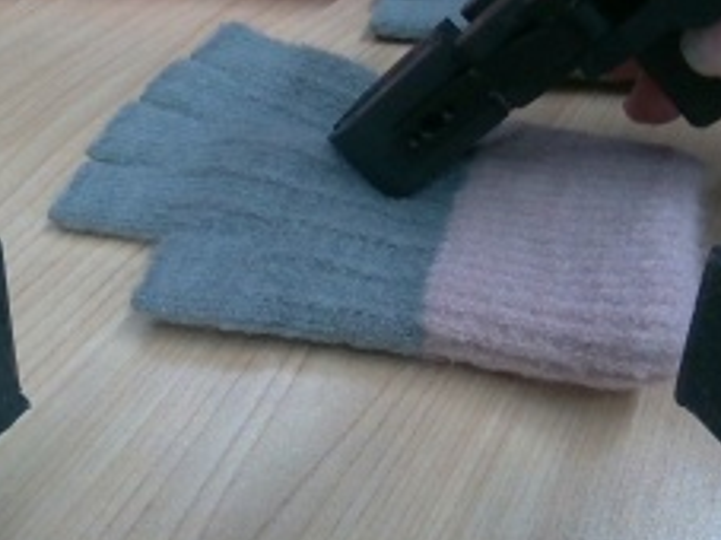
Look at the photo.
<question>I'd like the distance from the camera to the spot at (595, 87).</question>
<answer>roughly 237 mm</answer>
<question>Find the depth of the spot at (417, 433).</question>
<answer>roughly 143 mm</answer>
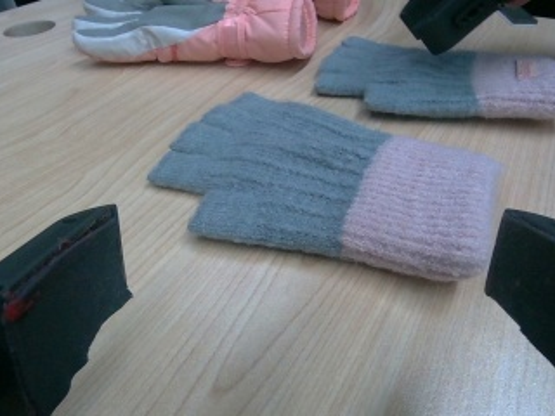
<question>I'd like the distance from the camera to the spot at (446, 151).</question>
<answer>roughly 180 mm</answer>
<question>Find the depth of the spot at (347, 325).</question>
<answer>roughly 136 mm</answer>
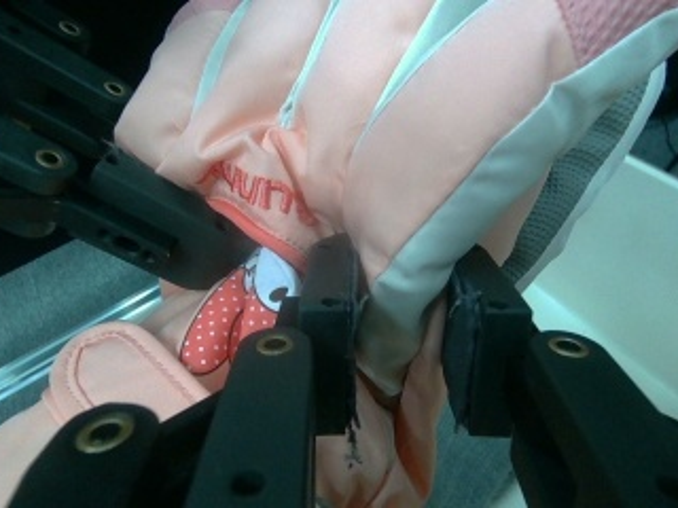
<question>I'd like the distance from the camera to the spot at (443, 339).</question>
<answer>roughly 92 mm</answer>
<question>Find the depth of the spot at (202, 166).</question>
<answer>roughly 112 mm</answer>
